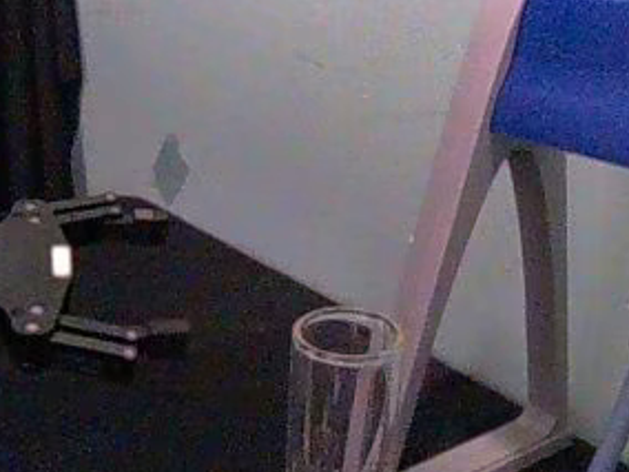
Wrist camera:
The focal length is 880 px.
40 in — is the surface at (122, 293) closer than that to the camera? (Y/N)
Y
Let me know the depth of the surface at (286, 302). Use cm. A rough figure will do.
About 69 cm
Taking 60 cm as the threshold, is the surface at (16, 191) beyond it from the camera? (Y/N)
Y
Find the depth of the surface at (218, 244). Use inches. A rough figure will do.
About 32 in
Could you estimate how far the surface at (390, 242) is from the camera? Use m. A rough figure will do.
About 0.64 m
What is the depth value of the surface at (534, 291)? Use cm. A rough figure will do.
About 47 cm
